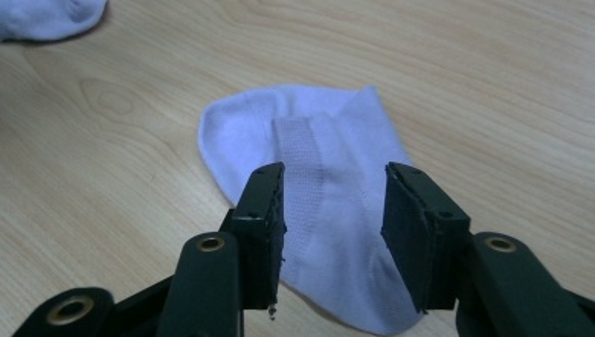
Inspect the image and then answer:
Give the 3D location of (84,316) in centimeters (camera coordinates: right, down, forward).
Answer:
(-3.4, 2.4, 5.4)

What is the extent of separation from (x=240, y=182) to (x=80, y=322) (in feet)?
0.342

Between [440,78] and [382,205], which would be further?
[440,78]

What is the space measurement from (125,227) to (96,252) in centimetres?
1.5

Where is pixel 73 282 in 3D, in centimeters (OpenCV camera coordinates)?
(-9.1, 4.7, 13.8)

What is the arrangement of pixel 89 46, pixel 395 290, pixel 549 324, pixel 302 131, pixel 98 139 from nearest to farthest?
pixel 549 324
pixel 395 290
pixel 302 131
pixel 98 139
pixel 89 46

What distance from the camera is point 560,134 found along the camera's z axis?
163 mm

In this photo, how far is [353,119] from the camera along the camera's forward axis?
163mm

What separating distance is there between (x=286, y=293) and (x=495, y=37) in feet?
0.648

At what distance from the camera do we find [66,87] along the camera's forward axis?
199mm

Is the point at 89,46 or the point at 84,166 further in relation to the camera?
the point at 89,46

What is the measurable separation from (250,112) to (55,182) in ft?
0.331

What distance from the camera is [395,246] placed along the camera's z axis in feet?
0.296

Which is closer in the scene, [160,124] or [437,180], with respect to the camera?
[437,180]

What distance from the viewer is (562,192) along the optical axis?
14.6cm

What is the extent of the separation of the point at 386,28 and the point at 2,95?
0.773ft

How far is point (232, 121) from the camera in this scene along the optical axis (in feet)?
0.560

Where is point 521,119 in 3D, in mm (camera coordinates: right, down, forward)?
(117, -26, 169)

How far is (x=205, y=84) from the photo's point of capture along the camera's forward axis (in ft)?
0.636

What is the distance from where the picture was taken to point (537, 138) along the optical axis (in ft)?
0.533

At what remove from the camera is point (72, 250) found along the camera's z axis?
0.145 meters

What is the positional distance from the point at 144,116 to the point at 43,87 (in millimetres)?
72

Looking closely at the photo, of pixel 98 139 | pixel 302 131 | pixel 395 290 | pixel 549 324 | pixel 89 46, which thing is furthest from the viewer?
pixel 89 46
